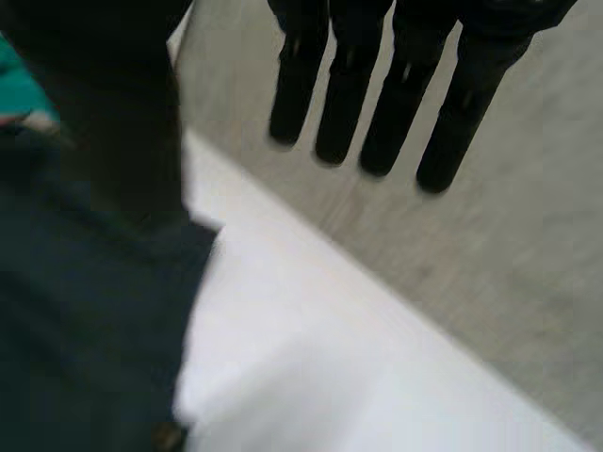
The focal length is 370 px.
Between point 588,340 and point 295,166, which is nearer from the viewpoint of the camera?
point 588,340

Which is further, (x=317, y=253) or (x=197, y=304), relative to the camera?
(x=317, y=253)

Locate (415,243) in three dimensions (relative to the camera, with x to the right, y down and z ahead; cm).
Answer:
(21.5, 3.8, 68.3)

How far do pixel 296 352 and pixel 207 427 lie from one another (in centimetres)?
15.5

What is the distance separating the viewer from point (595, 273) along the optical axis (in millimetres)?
543

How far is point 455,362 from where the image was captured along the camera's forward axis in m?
0.618

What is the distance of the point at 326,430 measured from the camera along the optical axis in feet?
1.445

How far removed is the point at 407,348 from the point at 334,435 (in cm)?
21.1

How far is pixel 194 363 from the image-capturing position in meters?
0.439

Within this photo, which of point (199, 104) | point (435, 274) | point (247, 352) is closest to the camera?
point (247, 352)

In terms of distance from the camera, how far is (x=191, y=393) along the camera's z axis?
1.349ft

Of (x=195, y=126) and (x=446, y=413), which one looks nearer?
(x=446, y=413)

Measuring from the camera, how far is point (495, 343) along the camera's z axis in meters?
0.629

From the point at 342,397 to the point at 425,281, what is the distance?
0.960 ft

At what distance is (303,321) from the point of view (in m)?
0.558

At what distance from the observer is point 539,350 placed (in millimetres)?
595

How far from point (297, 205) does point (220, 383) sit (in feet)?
1.473

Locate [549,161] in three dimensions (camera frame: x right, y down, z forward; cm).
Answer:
(37.6, -9.2, 55.0)

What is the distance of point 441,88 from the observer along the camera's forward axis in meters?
0.614

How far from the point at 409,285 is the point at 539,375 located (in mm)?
246

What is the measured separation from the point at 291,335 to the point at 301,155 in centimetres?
39.8

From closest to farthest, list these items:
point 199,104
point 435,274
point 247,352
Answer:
1. point 247,352
2. point 435,274
3. point 199,104

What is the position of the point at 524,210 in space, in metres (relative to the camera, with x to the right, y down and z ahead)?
(0.356, -0.020, 0.579)
